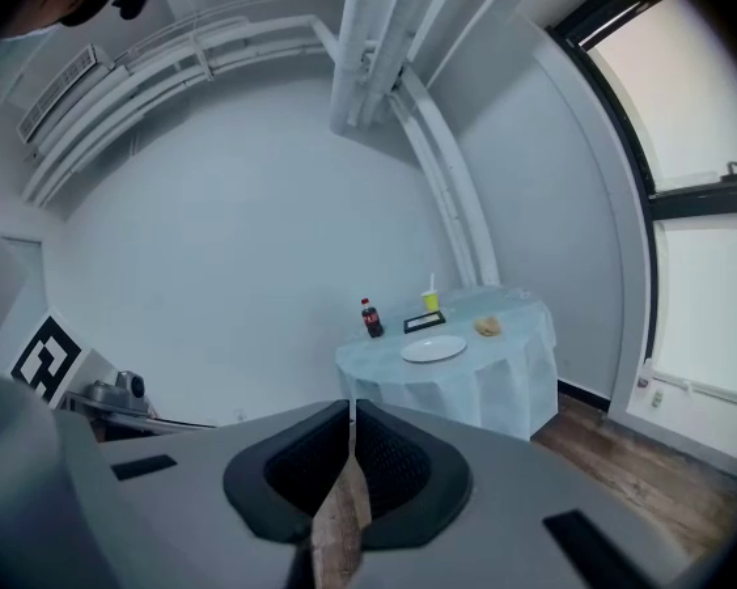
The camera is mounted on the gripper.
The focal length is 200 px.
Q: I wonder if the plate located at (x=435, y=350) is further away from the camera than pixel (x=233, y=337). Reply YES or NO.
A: NO
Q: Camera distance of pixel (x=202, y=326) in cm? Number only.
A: 99.9
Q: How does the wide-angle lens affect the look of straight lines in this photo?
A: The lens causes strong fisheye distortion, so straight lines such as the pipes look curved.
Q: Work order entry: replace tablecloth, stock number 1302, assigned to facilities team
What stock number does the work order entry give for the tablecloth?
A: Stock number 1302
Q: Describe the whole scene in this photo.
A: A fisheye view shows a room with pale walls, white pipes near the ceiling and a dark-framed window on the right. A table with a pale cloth stands by the wall, holding a dark bottle with a red cap, a yellow cup with a straw, a black-framed rectangular item, a white plate and a tan item. Parts of a grey gripper fill the foreground, and a black-and-white square marker is visible at the left.
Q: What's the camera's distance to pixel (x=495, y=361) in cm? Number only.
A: 37.9
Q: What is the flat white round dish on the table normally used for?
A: It is normally used for holding or serving food.
